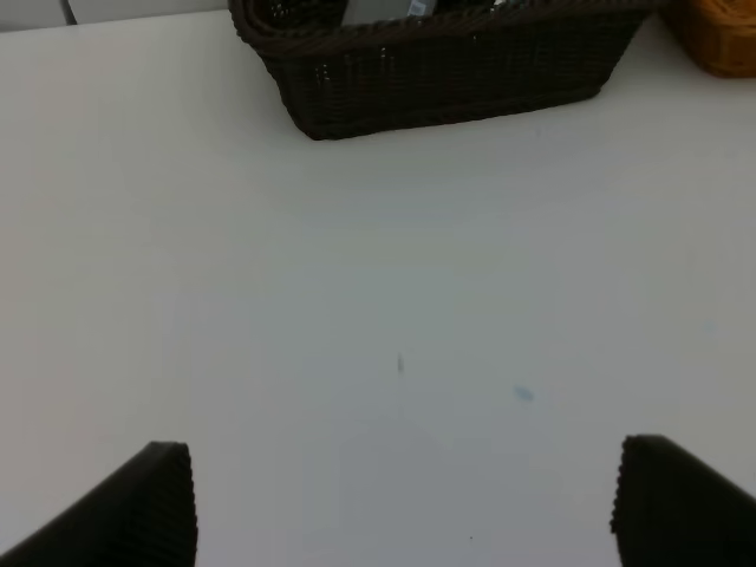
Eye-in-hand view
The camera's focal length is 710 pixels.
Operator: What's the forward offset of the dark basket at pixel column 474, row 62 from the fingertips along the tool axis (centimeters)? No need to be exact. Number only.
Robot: 43
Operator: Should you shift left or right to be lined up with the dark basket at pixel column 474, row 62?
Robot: right
